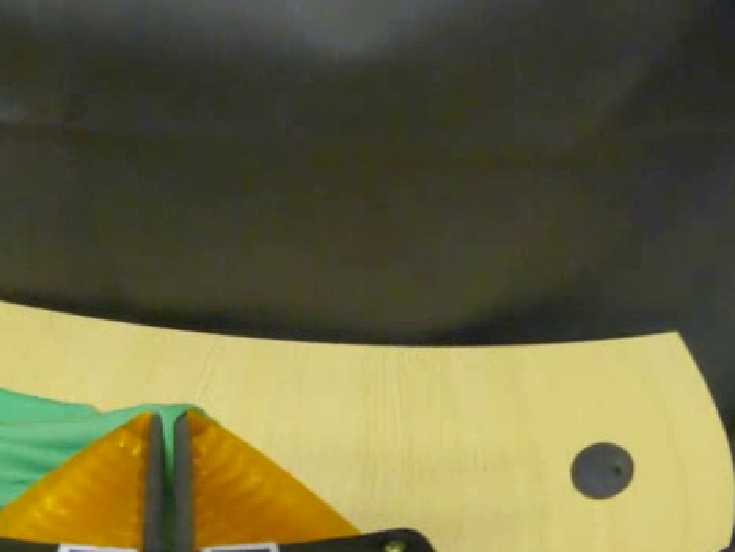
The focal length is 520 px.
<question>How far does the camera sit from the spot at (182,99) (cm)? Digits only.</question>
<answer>26.5</answer>
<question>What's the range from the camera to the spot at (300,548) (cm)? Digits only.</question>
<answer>7.5</answer>
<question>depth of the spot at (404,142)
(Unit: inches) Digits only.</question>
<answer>11.5</answer>
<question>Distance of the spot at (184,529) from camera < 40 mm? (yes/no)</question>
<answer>No.</answer>
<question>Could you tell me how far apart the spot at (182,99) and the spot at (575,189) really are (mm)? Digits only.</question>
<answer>264</answer>
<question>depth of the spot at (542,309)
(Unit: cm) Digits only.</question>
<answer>39.4</answer>
